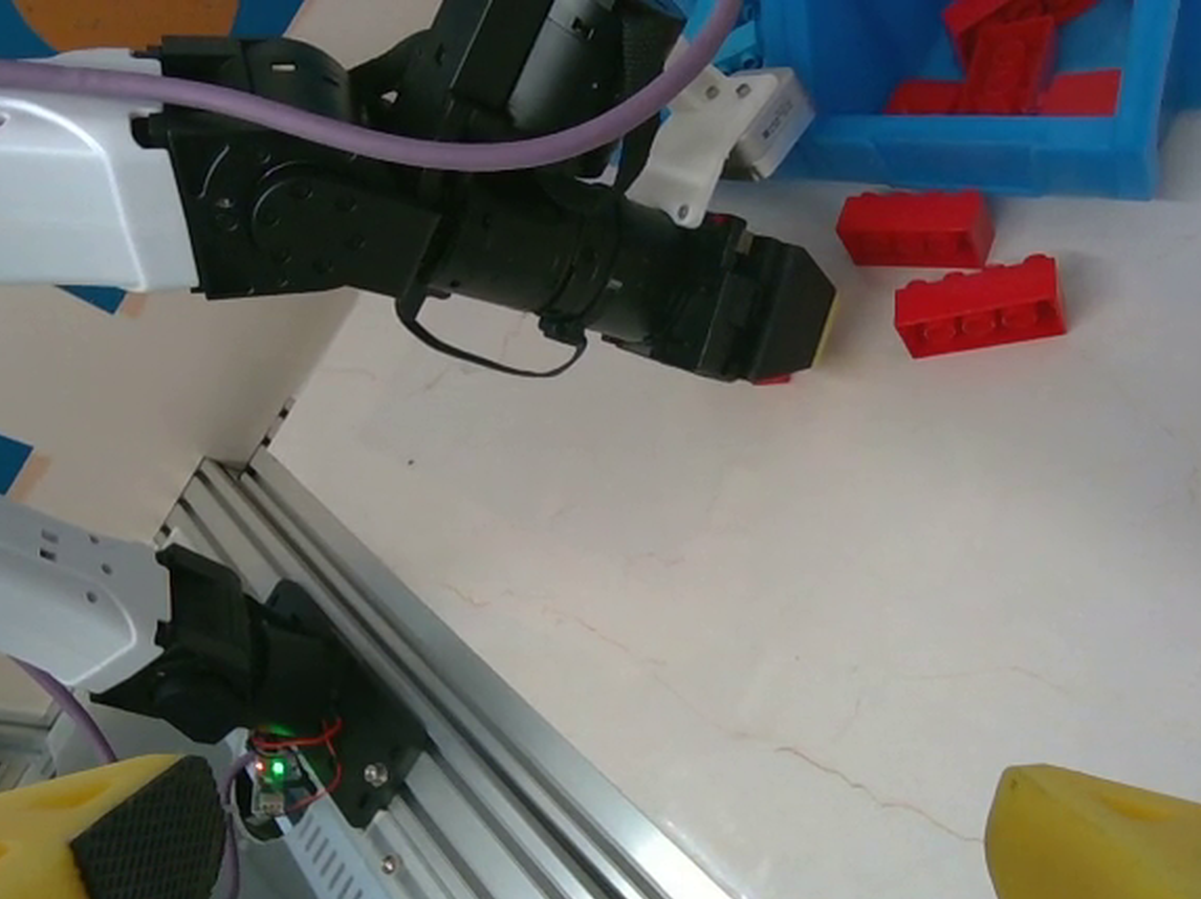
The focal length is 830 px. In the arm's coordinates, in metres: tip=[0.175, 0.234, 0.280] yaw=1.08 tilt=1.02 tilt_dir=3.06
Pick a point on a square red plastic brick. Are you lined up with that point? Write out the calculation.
Square red plastic brick: pixel (889, 229)
Spot straight below the gripper: (1009, 855)
Error right in the picture: about 0.006 m (measured parallel to the ground, though from here the point appears left of the landing spot)
Error up in the picture: about 0.264 m
Picture right, in the arm's axes = (cos(yaw), sin(yaw)) = (cos(1.08), sin(1.08)) = (0.471, 0.882)
Picture up, in the arm's axes = (-sin(yaw), cos(yaw)) = (-0.882, 0.471)
Move = error right * picture right + error up * picture up = 0.006 * (0.471, 0.882) + 0.264 * (-0.882, 0.471) = (-0.230, 0.130) m
Goal = tip + move = (0.175, 0.234) + (-0.230, 0.130) = (-0.055, 0.364) m
Length of the move = sqrt((-0.230)^2 + 0.130^2) = 0.264 m
Lined up (within 0.02 m)? 0.264 >= 0.02, so no
